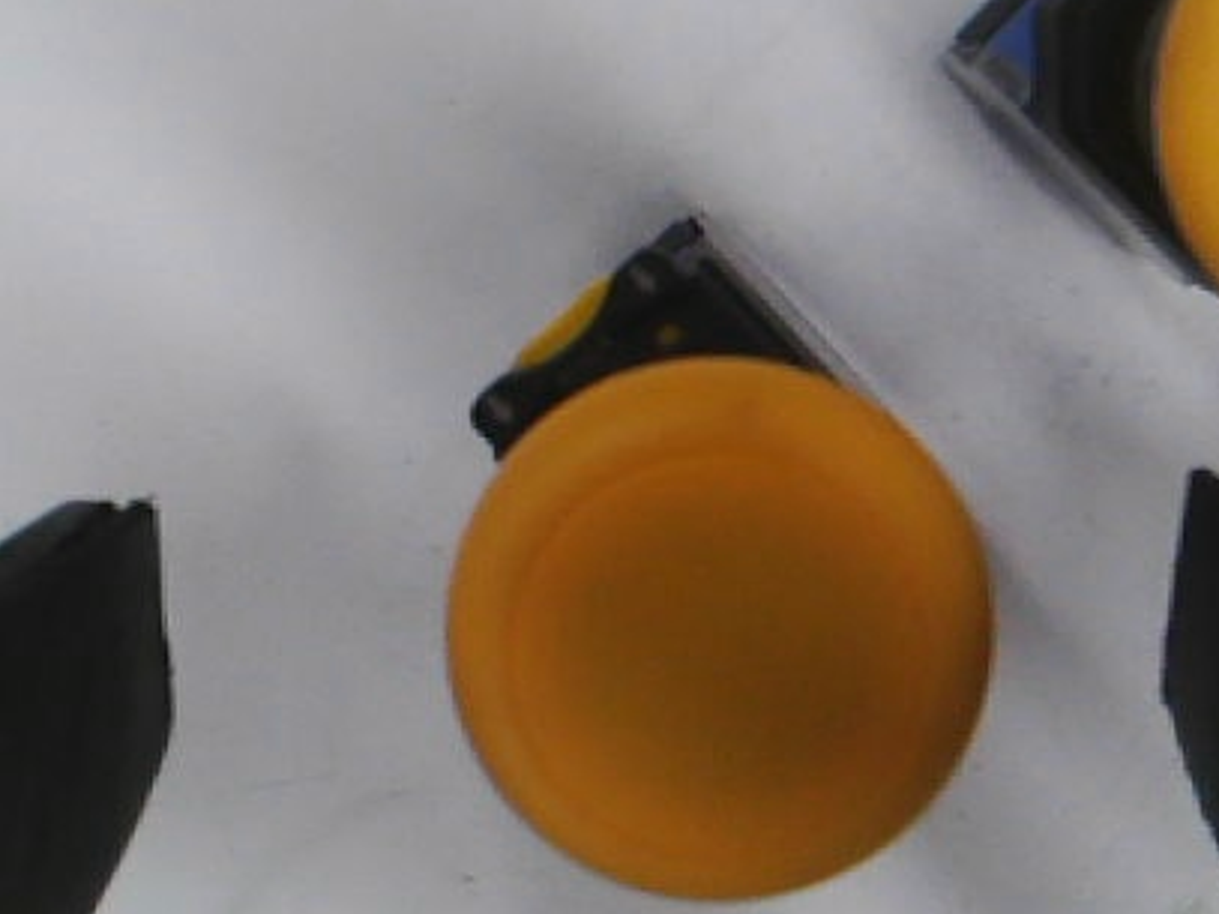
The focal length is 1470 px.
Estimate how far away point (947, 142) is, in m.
0.17
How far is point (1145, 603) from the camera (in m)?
0.18
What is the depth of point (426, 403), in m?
0.18
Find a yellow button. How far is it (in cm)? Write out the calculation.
Pixel: (720, 621)
Opposite edges: (450, 629), (989, 629)
Size in the image = 989 - 450 = 539 px
Physical size ≈ 3.7 cm
Distance from the camera = focal length × physical size / size in the image = 1470 × 3.7 / 539 = 10.1 cm
